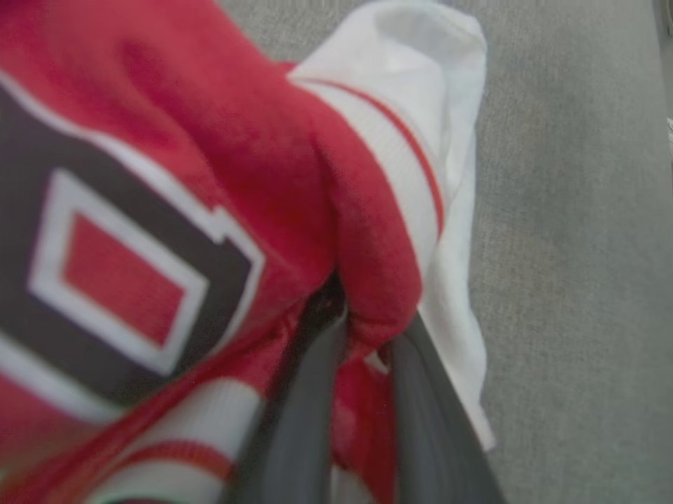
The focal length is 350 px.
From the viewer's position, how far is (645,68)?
18.3 cm

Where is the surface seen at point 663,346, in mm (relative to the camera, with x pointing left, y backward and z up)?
(-145, -143, -42)

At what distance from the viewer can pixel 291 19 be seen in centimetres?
11.6

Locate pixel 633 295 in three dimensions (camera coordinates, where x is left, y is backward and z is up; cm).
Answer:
(-12.9, -14.1, -1.9)

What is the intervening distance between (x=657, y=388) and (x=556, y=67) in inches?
6.01

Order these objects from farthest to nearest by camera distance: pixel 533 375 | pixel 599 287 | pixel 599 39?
pixel 599 39
pixel 599 287
pixel 533 375

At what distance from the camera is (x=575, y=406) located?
0.12 metres

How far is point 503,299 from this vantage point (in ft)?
0.38

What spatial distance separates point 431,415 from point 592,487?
0.10m

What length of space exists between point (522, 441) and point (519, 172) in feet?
0.32

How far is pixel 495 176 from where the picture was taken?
0.13 metres

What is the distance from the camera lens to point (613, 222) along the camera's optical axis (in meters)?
0.15

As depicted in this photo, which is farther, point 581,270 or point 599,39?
point 599,39

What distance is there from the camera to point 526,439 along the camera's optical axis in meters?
0.11

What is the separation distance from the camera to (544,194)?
0.443ft

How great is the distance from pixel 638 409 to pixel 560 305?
57 millimetres

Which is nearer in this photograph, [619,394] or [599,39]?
[619,394]

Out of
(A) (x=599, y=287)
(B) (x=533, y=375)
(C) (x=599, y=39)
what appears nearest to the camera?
(B) (x=533, y=375)

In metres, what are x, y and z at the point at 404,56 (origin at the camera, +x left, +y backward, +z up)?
(-0.022, -0.107, 0.063)

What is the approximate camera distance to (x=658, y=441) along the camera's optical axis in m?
0.13

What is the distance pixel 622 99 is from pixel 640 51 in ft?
0.16

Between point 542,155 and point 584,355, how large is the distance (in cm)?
8.2
